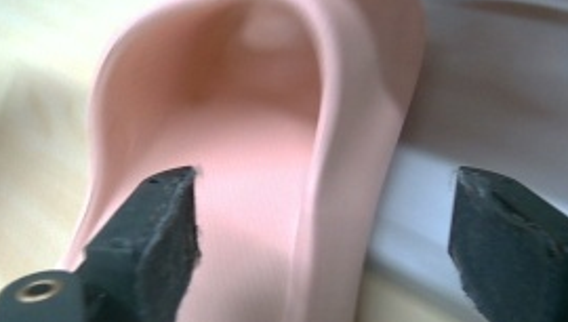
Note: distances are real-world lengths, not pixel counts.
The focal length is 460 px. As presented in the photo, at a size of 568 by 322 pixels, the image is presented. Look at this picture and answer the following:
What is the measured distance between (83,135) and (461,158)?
0.626ft

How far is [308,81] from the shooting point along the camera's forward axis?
186mm

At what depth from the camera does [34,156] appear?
0.238m

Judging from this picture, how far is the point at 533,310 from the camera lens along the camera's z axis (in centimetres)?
7.2

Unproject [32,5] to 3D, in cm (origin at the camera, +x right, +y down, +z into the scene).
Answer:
(-22.7, -14.0, 41.3)

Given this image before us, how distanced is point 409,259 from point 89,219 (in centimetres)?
13.1

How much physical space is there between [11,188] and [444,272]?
20.1 centimetres

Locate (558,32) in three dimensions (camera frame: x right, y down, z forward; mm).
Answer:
(144, -67, 239)

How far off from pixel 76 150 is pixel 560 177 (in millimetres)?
220

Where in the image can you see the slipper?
(261, 177)

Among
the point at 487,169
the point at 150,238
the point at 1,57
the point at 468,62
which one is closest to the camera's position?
the point at 150,238

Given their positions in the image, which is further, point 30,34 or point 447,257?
point 30,34

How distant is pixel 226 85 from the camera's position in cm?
19.6

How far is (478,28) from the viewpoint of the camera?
0.253m

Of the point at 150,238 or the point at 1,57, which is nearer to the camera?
the point at 150,238

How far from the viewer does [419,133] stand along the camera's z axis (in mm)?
194

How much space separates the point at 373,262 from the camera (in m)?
0.156

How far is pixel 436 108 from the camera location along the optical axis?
0.674ft
